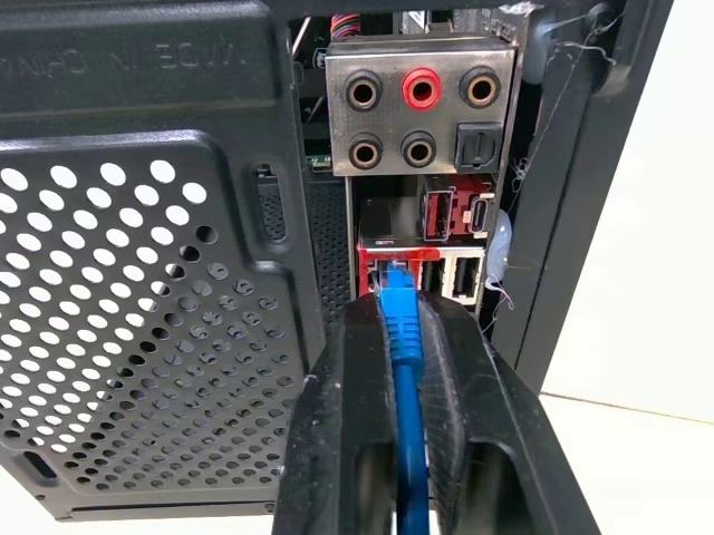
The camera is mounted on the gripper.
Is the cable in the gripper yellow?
No, it's blue.
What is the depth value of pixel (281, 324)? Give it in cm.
About 12.3 cm.
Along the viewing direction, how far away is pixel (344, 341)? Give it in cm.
About 7.3 cm.
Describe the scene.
A black gripper holds a blue network cable at the back of a computer case. Above it are a metal panel of audio jacks and some USB ports, and a black panel full of holes is on the left. The surface around the case is white.
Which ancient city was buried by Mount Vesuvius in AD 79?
Pompeii was buried when Mount Vesuvius erupted in AD 79.
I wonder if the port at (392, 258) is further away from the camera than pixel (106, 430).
No.
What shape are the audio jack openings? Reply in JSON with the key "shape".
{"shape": "round"}
